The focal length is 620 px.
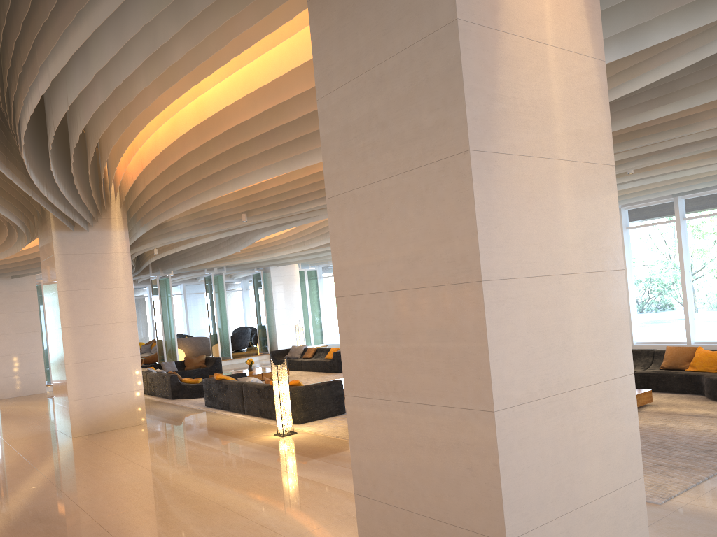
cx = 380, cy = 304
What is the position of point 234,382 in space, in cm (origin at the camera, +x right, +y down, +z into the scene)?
(-268, 144, 1145)

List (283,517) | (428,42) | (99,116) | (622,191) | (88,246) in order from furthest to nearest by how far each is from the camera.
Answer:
(622,191)
(88,246)
(99,116)
(283,517)
(428,42)

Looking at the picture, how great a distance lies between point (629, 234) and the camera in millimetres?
14985

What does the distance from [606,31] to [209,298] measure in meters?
20.3

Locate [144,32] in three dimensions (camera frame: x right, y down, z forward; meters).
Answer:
(-1.64, -1.90, 4.33)

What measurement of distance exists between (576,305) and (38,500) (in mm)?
6246

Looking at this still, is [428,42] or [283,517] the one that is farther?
[283,517]

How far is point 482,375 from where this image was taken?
2987 millimetres

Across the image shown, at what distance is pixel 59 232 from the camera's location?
10575mm

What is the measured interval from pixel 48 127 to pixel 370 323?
13.9 ft

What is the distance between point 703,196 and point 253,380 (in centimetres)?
1035

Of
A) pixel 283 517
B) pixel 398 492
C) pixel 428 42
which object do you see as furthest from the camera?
pixel 283 517

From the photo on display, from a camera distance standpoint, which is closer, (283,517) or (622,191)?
(283,517)

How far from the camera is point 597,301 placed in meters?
3.52

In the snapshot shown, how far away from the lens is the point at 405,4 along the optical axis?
321 centimetres

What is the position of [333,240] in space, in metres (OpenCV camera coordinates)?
(-0.29, -0.40, 3.89)

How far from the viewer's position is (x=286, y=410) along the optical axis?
904 centimetres

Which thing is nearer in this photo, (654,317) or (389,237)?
(389,237)

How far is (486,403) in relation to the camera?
2981 millimetres

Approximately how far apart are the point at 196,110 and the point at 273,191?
3673 millimetres

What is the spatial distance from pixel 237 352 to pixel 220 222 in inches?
610

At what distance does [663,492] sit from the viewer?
5166 mm

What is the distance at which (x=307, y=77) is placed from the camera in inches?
225
